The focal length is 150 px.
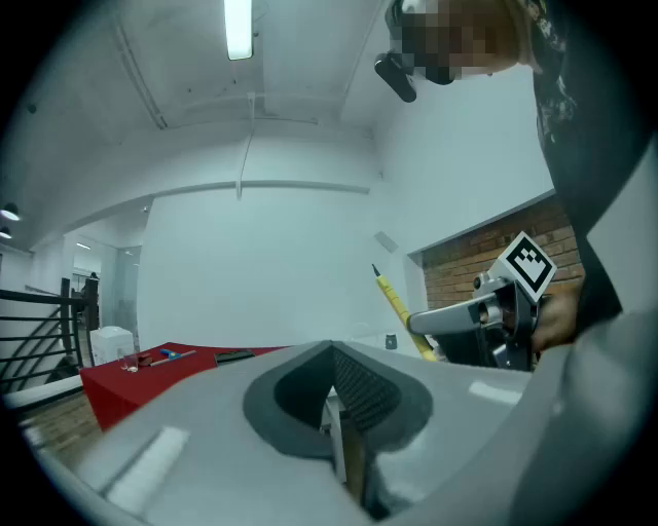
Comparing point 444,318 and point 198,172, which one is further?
point 198,172

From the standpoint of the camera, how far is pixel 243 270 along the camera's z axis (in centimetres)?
112.8

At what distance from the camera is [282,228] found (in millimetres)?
1248

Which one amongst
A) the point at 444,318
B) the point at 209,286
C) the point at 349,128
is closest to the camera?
the point at 444,318

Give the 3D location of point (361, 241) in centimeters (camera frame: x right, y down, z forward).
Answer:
(27.8, -19.3, 137.7)

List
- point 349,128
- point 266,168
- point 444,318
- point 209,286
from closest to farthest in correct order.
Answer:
point 444,318 → point 209,286 → point 266,168 → point 349,128

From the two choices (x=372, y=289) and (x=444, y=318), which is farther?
(x=372, y=289)

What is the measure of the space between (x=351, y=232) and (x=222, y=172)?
1366 mm

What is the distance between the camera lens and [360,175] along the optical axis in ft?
4.76

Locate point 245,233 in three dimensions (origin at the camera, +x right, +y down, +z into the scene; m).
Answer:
(-0.706, -0.245, 1.178)

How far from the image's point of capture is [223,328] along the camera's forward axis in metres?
1.02

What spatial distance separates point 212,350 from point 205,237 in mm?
909

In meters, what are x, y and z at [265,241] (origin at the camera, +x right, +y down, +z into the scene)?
(-0.527, -0.174, 1.202)

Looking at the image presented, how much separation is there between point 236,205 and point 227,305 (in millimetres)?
847

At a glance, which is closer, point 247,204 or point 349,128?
point 247,204

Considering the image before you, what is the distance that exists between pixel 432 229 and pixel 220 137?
2.31 m

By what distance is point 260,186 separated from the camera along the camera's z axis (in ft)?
4.16

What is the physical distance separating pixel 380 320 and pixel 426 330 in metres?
1.25

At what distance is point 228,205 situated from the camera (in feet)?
3.88

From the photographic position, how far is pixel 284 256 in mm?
1214

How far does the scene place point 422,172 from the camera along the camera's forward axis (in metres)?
1.02

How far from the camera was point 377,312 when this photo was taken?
129.9cm

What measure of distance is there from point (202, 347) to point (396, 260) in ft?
6.00
